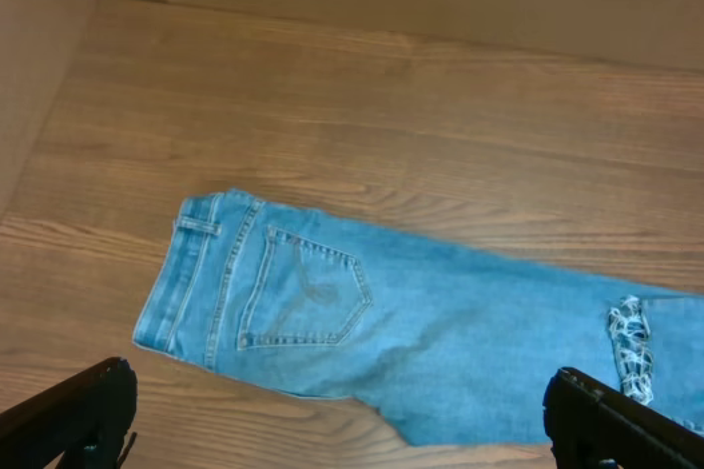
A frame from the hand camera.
Which way must you shift to be aligned with the back pocket: left or right? Left.
